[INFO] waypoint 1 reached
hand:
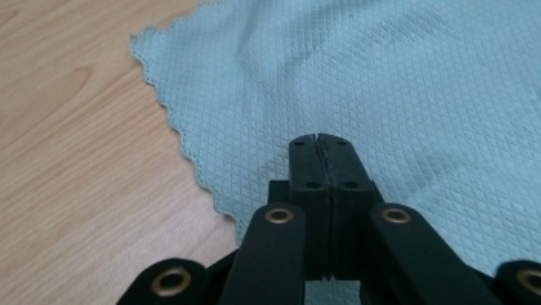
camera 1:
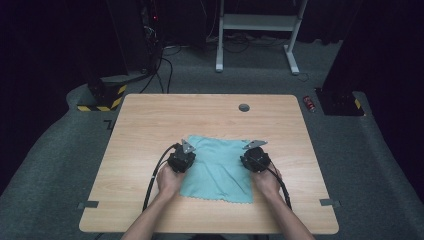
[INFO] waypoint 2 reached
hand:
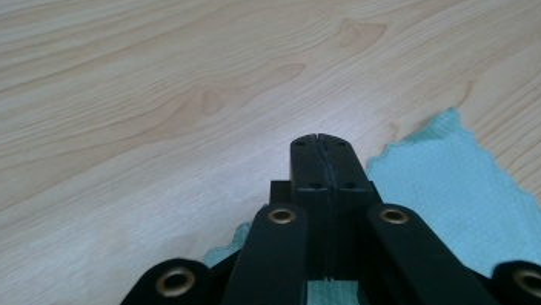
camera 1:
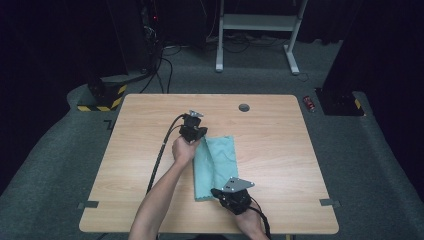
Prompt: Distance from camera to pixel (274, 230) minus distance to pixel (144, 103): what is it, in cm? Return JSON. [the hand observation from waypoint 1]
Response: {"value_cm": -7.3}

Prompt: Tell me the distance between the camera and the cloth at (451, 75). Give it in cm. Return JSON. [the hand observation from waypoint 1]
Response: {"value_cm": 12.3}

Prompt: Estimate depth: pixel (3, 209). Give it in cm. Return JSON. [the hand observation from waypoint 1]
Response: {"value_cm": 12.6}

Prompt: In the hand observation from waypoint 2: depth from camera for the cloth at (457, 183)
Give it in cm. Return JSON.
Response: {"value_cm": 16.5}

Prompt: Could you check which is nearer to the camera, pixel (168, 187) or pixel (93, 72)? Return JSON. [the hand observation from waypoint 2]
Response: {"value": "pixel (168, 187)"}

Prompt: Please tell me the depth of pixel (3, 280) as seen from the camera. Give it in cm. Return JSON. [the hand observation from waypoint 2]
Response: {"value_cm": 13.1}

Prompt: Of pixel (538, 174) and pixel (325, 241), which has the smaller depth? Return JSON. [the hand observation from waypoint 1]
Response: {"value": "pixel (325, 241)"}

